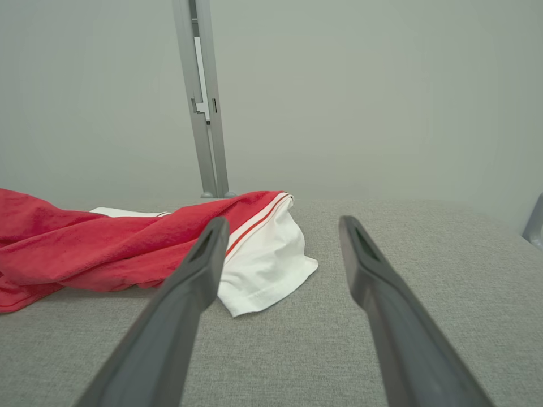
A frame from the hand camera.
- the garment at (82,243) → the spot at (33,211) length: 2.3 inches
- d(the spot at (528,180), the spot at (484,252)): 24.9 inches
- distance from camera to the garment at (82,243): 11.2 inches
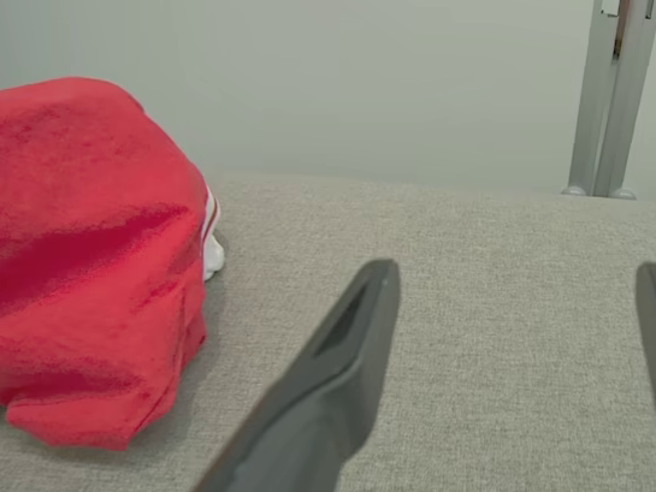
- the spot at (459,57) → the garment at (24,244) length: 22.4 inches
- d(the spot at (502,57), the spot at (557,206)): 13.3 inches
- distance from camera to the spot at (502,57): 27.3 inches
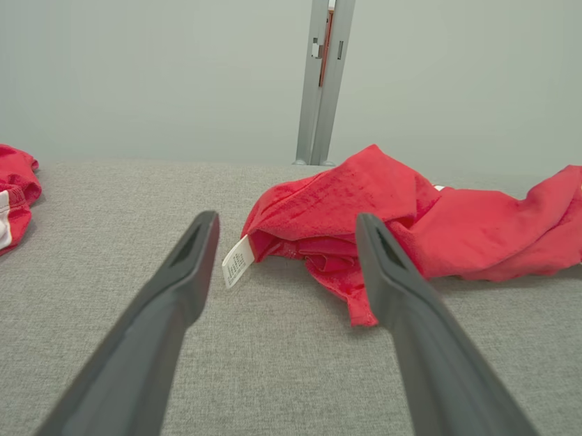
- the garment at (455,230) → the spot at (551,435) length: 5.3 inches
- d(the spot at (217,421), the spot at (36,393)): 4.0 inches
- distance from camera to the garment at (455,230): 10.3 inches
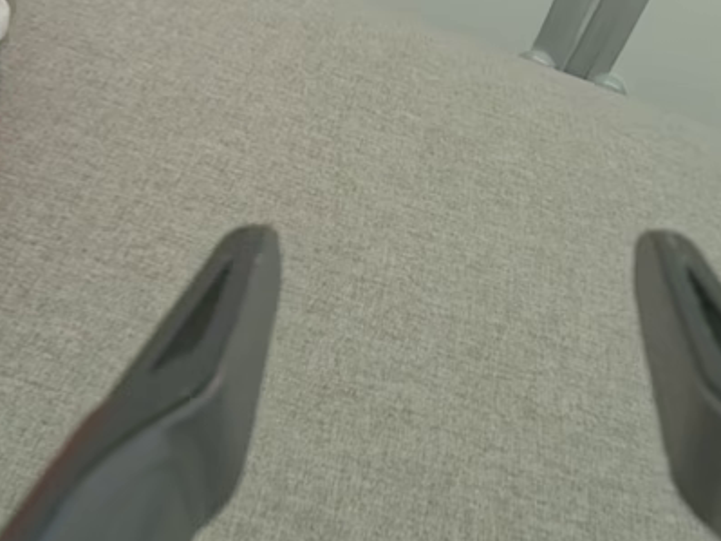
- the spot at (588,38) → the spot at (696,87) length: 4.4 inches
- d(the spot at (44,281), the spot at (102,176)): 1.9 inches
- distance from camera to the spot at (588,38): 29.9 inches
